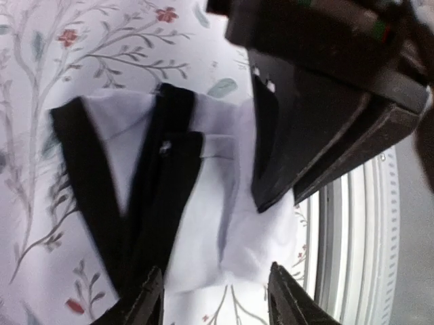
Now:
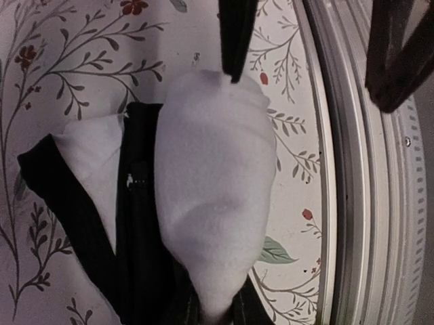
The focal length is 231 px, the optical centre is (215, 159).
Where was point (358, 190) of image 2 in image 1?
[338, 192]
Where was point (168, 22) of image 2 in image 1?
[194, 34]
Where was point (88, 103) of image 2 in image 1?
[123, 86]
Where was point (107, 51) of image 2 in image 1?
[142, 47]
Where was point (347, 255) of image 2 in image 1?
[328, 251]
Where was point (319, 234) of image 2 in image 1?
[305, 223]
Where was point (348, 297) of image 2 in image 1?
[329, 290]
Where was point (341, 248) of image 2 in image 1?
[322, 244]
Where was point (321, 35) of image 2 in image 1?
hidden
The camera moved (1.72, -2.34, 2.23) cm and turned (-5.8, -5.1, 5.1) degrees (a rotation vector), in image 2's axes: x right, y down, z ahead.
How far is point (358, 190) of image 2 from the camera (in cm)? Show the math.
Same point in image 1: (338, 192)
Lens distortion: too large to triangulate
Estimated depth ≈ 15.2 cm
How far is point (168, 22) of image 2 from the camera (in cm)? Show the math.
Same point in image 1: (194, 34)
Lens distortion: too large to triangulate
Estimated depth ≈ 12.2 cm
